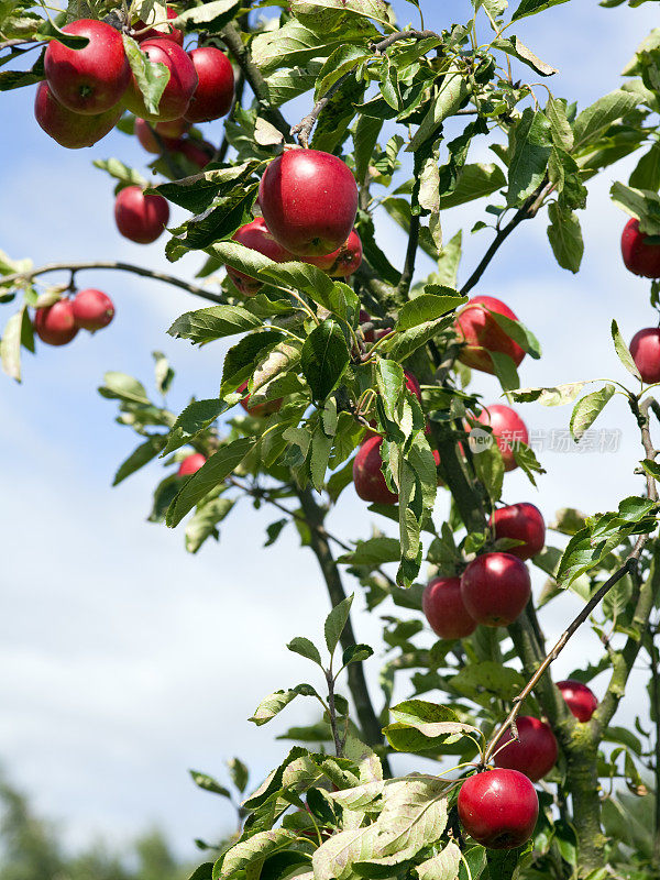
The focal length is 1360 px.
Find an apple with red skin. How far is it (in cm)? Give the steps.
Pixel: (308, 201)
Opposite edges: (293, 147), (323, 253)
Size in pixels = sqrt((323 - 293)^2 + (253 - 147)^2) = 110 px
True size ≈ 7.5 cm
Distance from the camera = focal length * true size / size in pixels = 1360 * 7.5 / 110 = 92.7 cm
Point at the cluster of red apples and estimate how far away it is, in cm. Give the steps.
Pixel: (73, 316)
Opposite edges: (34, 331), (111, 301)
Size in pixels = sqrt((111 - 34)^2 + (331 - 301)^2) = 83 px
True size ≈ 9.8 cm
Distance from the camera = focal length * true size / size in pixels = 1360 * 9.8 / 83 = 160.6 cm
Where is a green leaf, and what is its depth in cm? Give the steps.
Pixel: (208, 477)
Opposite edges: (165, 520), (249, 437)
Size in pixels = sqrt((249 - 165)^2 + (520 - 437)^2) = 118 px
True size ≈ 8.4 cm
Distance from the camera = focal length * true size / size in pixels = 1360 * 8.4 / 118 = 96.8 cm
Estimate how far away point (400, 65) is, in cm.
94.2
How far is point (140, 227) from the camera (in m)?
1.516
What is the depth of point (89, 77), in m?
0.881
